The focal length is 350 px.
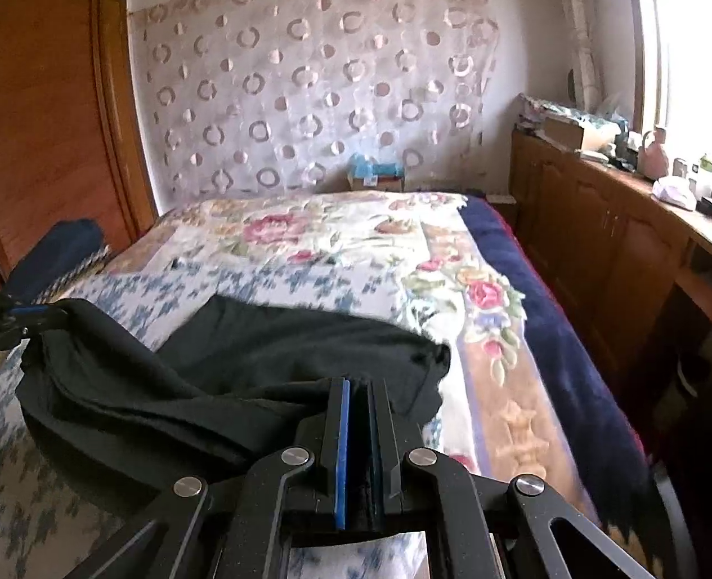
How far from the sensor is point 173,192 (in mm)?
2295

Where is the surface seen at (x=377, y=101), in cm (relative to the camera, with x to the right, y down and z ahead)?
(12.6, -113.9, 193.4)

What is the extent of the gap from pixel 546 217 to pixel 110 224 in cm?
205.1

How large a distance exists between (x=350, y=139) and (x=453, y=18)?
3.370 feet

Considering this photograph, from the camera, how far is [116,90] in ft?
3.126

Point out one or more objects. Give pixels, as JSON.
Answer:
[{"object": "bed", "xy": [471, 284]}, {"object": "wardrobe", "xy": [39, 103]}]

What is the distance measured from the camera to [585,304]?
1385mm

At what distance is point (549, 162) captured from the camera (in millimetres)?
1627

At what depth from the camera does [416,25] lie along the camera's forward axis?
1.648 m

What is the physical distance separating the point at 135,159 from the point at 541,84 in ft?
7.360

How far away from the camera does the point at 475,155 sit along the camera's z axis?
6.745 ft

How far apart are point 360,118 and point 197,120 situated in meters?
1.089

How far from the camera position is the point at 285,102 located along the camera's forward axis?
6.447 ft

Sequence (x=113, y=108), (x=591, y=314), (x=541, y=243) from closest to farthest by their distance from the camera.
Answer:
(x=113, y=108) → (x=591, y=314) → (x=541, y=243)

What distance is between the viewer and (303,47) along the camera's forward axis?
176.5cm

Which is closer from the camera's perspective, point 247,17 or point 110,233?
point 110,233

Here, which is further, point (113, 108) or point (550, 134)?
point (550, 134)

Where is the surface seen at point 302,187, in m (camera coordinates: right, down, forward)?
(-0.353, -0.669, 2.263)
